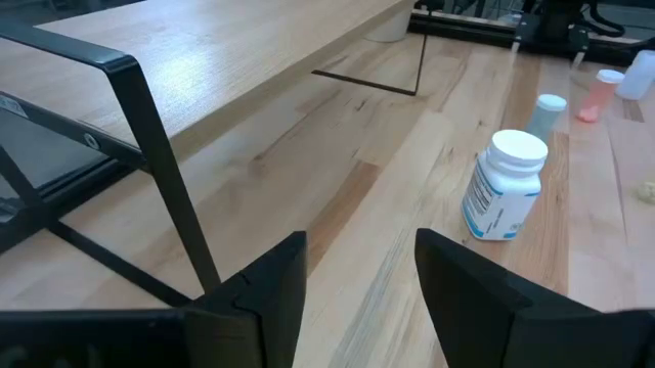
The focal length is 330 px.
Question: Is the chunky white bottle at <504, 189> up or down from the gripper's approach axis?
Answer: Down.

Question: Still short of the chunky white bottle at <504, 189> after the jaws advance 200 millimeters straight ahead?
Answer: No.

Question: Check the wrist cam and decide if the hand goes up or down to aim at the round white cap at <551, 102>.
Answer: Up.

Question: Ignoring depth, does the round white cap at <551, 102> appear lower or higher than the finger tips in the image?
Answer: Higher.

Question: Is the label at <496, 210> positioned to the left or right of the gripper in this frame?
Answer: Right.

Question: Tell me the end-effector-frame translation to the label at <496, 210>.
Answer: 119 millimeters to the right, then 49 millimeters down, then 140 millimeters forward.

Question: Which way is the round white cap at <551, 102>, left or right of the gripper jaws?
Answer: Right.

